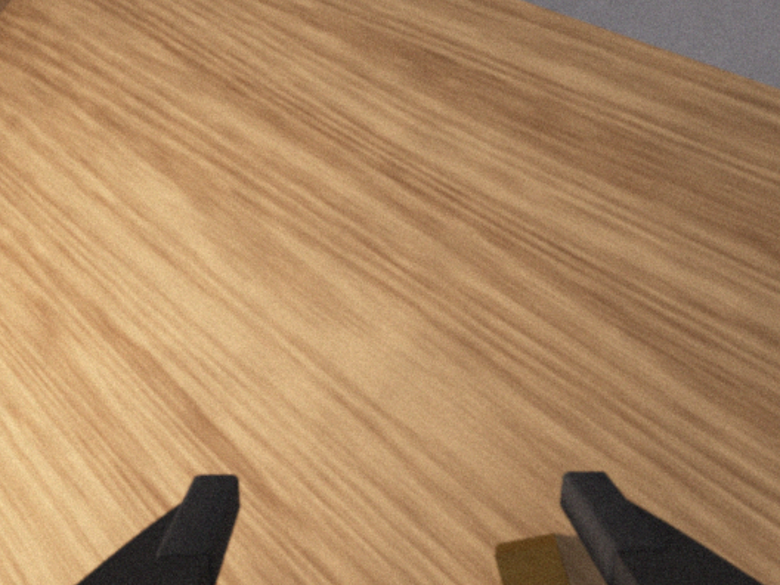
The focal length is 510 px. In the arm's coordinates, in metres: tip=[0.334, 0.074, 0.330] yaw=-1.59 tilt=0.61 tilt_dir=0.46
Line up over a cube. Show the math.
Cube: pixel (535, 581)
Where the gripper would land if it went straight down: (494, 448)
Offset right in the picture ≈ 0.022 m
Offset up in the picture ≈ -0.084 m
Picture right, in the arm's axes = (cos(yaw), sin(yaw)) = (cos(-1.59), sin(-1.59)) = (-0.019, -1.000)
Picture up, in the arm's axes = (-sin(yaw), cos(yaw)) = (1.000, -0.019)
Move = offset right · picture right + offset up · picture up = 0.022 · (-0.019, -1.000) + (-0.084) · (1.000, -0.019) = (-0.084, -0.020) m
New position = tip + move = (0.334, 0.074) + (-0.084, -0.020) = (0.250, 0.054) m
Distance to move = √((-0.084)² + (-0.020)²) = 0.086 m
Already lined up (within 0.02 m)? 0.086 ≥ 0.02, so no
